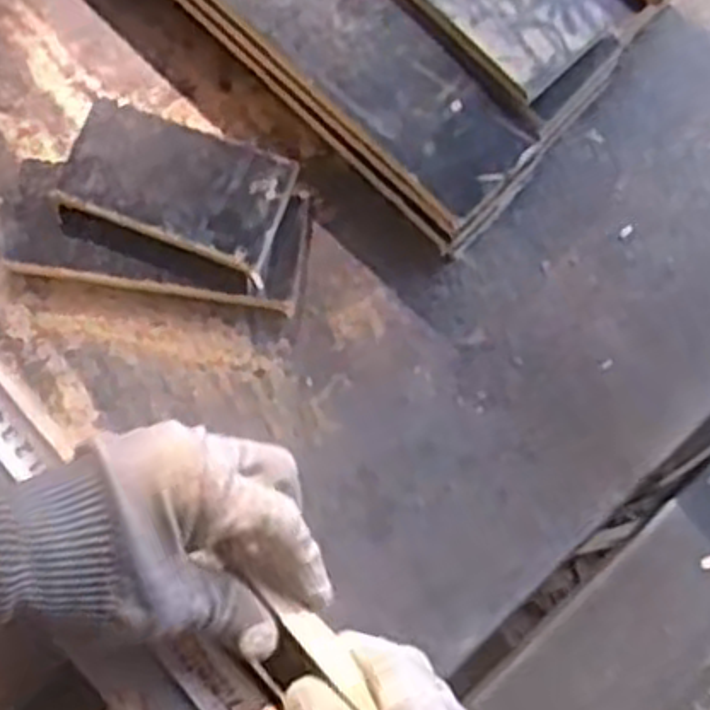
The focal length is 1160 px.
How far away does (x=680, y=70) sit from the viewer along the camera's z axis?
643mm

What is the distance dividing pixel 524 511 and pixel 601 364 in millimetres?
86

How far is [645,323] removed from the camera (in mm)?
620

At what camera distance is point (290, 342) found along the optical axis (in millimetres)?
615

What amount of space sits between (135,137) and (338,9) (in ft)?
0.41

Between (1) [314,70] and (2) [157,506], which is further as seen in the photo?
(1) [314,70]

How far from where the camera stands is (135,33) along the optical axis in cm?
64.2

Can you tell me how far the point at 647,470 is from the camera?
606 mm

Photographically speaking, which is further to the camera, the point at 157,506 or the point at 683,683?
the point at 683,683

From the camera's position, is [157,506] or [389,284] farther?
[389,284]

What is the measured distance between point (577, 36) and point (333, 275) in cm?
17.5

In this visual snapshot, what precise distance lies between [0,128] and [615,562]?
0.40 m

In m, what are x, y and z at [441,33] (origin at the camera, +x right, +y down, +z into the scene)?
(0.045, -0.167, 0.594)

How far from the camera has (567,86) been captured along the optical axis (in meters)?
0.59

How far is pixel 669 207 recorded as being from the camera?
63.2 centimetres

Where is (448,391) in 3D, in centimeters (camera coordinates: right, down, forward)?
(4.7, 1.8, 60.7)

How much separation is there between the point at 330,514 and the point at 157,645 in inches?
4.43

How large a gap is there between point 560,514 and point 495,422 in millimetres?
55

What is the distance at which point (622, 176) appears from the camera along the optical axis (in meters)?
0.63

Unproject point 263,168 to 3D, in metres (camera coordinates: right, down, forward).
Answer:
(-0.048, -0.098, 0.603)

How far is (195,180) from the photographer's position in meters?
0.60
